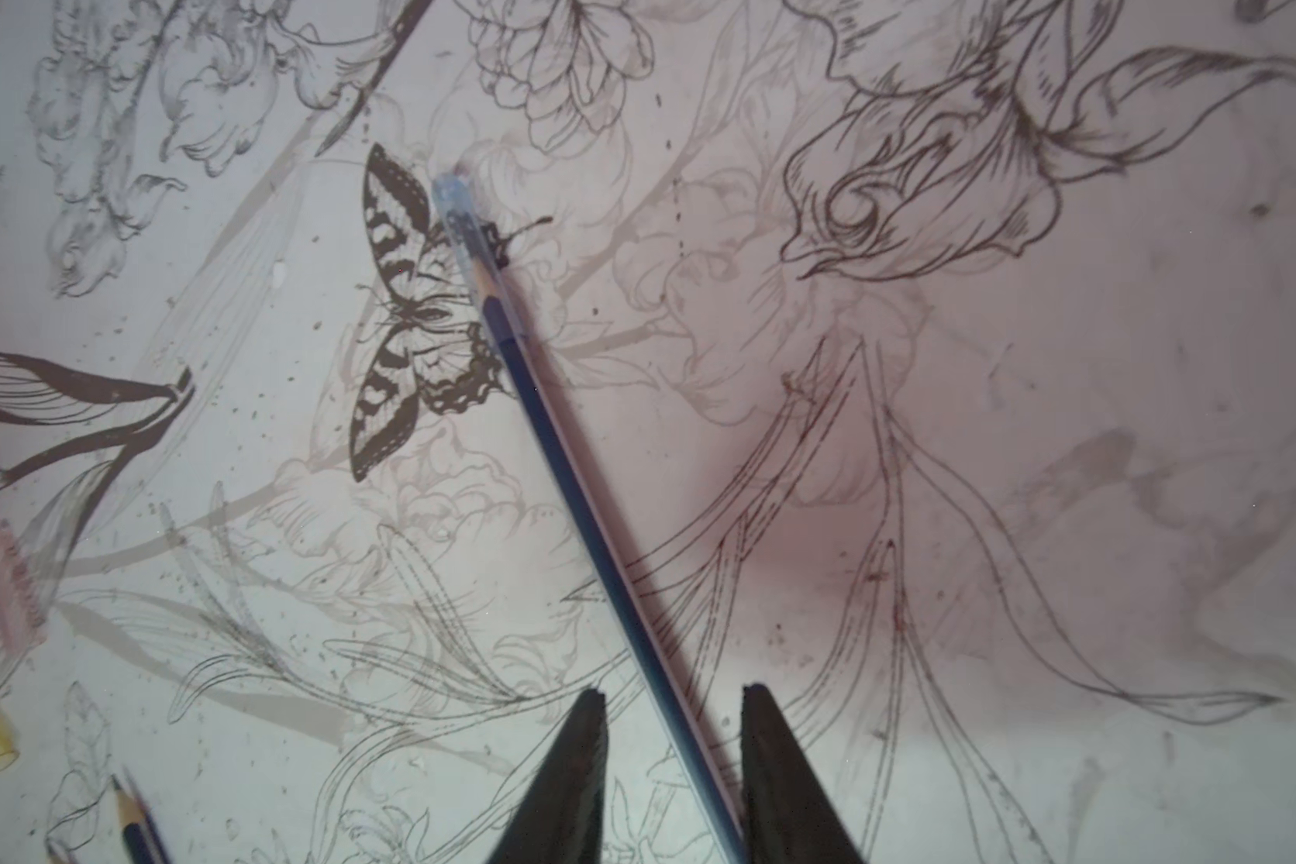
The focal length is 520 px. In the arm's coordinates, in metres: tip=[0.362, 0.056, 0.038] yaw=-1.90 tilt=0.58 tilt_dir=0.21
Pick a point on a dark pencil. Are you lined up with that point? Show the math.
Dark pencil: pixel (153, 862)
Spot straight below the gripper: (714, 654)
Offset right in the image ≈ -0.206 m
Offset up in the image ≈ -0.096 m
Image right, in the arm's axes = (cos(yaw), sin(yaw)) = (cos(-1.90), sin(-1.90)) = (-0.323, -0.946)
Image up, in the arm's axes = (-sin(yaw), cos(yaw)) = (0.946, -0.323)
Move = offset right * image right + offset up * image up = -0.206 * (-0.323, -0.946) + (-0.096) * (0.946, -0.323) = (-0.024, 0.226) m
New position = tip + move = (0.362, 0.056) + (-0.024, 0.226) = (0.338, 0.282) m
Length of the move = sqrt((-0.024)^2 + 0.226^2) = 0.227 m
Lined up (within 0.02 m)? 0.227 >= 0.02, so no
